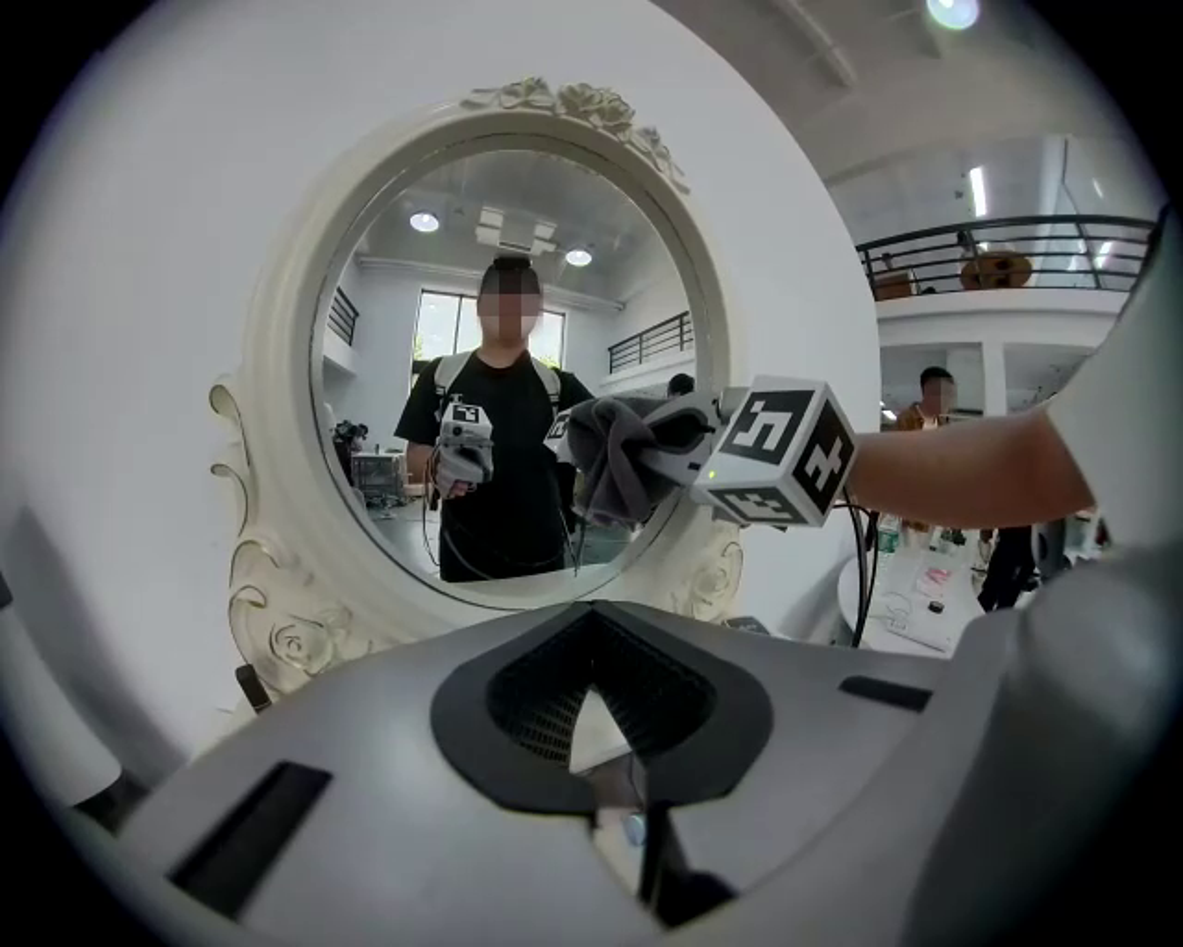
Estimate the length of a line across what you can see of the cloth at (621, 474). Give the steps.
Physical span: about 12.9 cm
Opposite edges: (613, 399), (627, 524)
Span in pixels = sqrt((627 - 613)^2 + (524 - 399)^2) = 126 px
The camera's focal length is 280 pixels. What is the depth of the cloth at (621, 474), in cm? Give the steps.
Distance = focal length * physical span / span in pixels = 280 * 12.9 / 126 = 28.7 cm
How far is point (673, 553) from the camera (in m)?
0.35
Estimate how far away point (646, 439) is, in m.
0.27
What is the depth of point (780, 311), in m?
0.39
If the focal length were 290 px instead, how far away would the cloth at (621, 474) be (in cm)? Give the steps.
Distance = focal length * physical span / span in pixels = 290 * 12.9 / 126 = 29.7 cm
